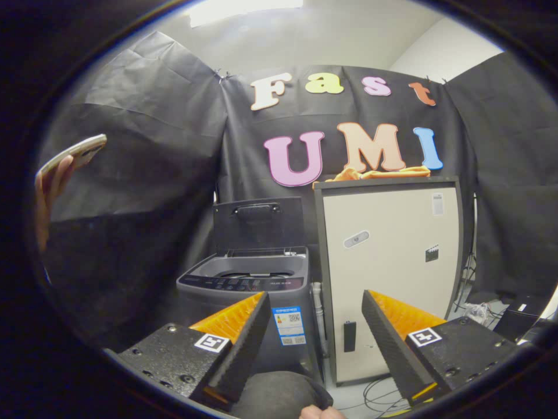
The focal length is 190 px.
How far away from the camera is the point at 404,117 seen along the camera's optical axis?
2.556 feet

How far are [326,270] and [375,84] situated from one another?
121.6cm

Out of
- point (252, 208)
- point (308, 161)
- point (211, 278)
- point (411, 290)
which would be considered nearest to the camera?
point (411, 290)

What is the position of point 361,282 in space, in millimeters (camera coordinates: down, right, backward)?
(177, 167, -346)

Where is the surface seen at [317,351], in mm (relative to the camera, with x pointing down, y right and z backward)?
(459, 81, -385)

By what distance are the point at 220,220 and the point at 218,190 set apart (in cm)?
24.0

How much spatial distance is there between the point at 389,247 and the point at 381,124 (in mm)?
806

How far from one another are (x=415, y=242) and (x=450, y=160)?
89.4 cm

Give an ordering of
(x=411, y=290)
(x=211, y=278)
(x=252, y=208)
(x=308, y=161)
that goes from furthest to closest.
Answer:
1. (x=308, y=161)
2. (x=252, y=208)
3. (x=211, y=278)
4. (x=411, y=290)

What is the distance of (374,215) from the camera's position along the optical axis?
1.135 feet

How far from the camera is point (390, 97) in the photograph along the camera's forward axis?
79.7cm

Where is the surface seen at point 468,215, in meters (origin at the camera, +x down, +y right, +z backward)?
(0.023, 1.143, -0.731)

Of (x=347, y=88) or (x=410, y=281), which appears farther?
(x=347, y=88)

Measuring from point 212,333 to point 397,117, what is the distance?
1.18 metres

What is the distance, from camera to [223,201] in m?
0.89

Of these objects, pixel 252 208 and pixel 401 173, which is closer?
pixel 401 173

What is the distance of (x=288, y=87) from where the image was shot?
35.50 inches

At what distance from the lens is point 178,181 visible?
62.6cm

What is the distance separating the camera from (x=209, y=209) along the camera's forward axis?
0.83 m

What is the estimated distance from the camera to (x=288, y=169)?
2.965 feet

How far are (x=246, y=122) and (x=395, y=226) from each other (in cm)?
93.3

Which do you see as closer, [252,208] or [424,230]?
[424,230]

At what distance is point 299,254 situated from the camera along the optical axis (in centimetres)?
65.0
